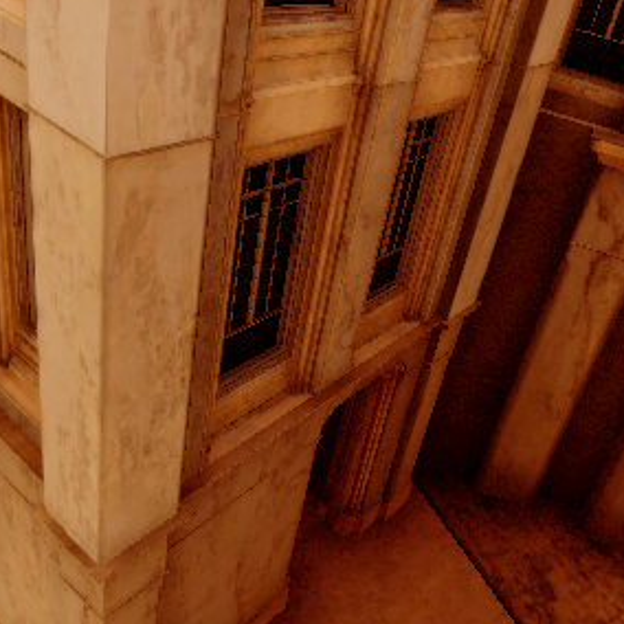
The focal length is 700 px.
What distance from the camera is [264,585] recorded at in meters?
10.6

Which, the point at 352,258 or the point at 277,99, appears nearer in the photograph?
the point at 277,99

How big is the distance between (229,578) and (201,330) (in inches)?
178

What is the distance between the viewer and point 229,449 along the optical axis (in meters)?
7.85

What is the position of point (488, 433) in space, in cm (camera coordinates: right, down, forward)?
(345, 230, 1335)

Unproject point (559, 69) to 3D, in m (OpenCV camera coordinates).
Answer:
(3.57, -3.52, 9.40)

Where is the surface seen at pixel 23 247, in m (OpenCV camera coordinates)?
(-2.56, -0.65, 7.09)

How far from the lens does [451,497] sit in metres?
13.6

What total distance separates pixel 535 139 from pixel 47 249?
7.25 meters

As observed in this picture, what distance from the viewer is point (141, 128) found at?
444 cm

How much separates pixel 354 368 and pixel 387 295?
1.08m

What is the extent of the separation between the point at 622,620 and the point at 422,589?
353 cm

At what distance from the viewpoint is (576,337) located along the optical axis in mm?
11157

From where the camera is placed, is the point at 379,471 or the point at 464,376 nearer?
the point at 379,471

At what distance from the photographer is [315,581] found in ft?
39.4

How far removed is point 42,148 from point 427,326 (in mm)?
6260

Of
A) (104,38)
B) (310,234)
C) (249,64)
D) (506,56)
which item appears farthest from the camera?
(506,56)

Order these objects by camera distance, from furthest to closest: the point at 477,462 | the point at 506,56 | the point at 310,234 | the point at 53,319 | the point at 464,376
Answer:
the point at 477,462 → the point at 464,376 → the point at 506,56 → the point at 310,234 → the point at 53,319

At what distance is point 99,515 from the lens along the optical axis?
635 centimetres

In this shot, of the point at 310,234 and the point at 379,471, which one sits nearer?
the point at 310,234

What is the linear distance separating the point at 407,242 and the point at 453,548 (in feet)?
20.6

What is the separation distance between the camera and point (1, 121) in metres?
6.39

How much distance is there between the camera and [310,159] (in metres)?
6.82
